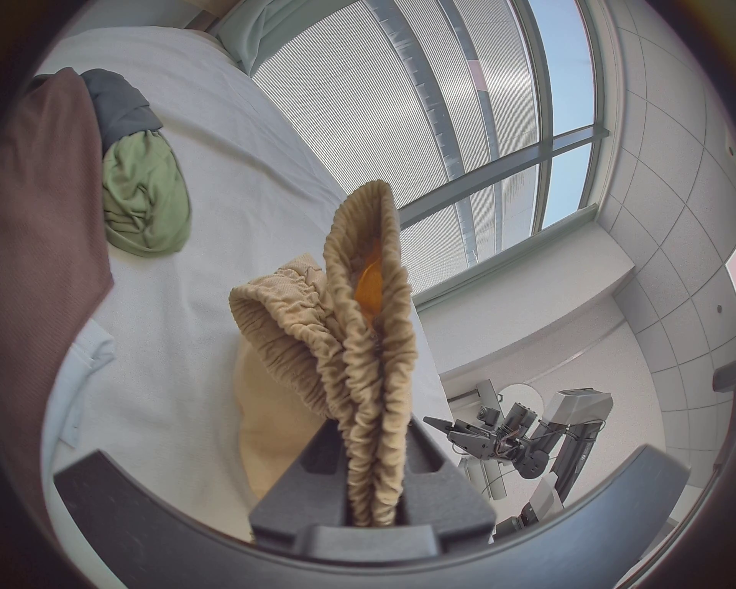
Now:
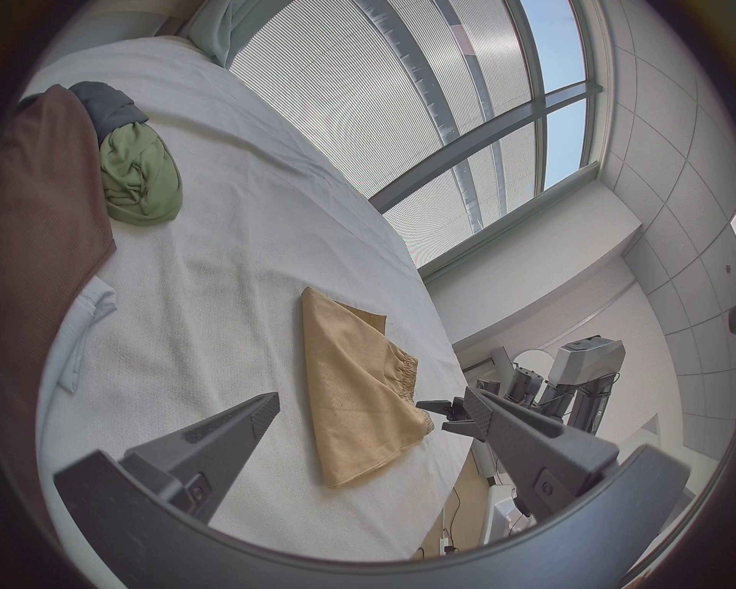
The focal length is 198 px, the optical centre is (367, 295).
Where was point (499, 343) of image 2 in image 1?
[486, 375]
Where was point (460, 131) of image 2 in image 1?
[465, 164]
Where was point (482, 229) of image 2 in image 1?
[477, 263]
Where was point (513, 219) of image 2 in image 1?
[510, 255]
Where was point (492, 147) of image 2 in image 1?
[495, 184]
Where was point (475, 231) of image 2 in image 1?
[470, 262]
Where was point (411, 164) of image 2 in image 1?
[417, 195]
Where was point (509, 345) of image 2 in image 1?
[496, 378]
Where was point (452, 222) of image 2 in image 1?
[449, 254]
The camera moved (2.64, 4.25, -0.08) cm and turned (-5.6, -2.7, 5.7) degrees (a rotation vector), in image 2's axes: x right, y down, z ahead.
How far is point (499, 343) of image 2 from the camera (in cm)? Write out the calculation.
Match in image 1: (486, 375)
Lens distortion: too large to triangulate
Depth ≈ 220.1 cm
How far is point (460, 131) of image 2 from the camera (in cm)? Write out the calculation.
Match in image 1: (465, 164)
Lens distortion: too large to triangulate
Depth ≈ 109.1 cm
